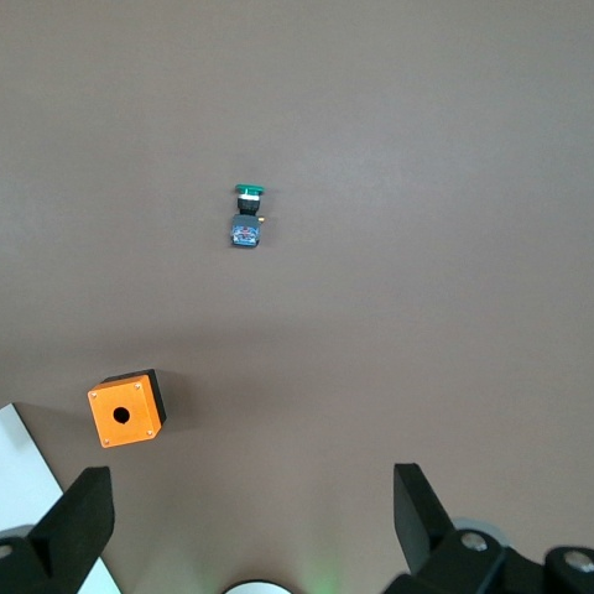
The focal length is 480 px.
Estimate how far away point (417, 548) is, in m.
0.12
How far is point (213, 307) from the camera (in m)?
0.66
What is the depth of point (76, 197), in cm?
64.1
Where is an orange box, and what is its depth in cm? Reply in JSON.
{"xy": [126, 405], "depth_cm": 61.2}
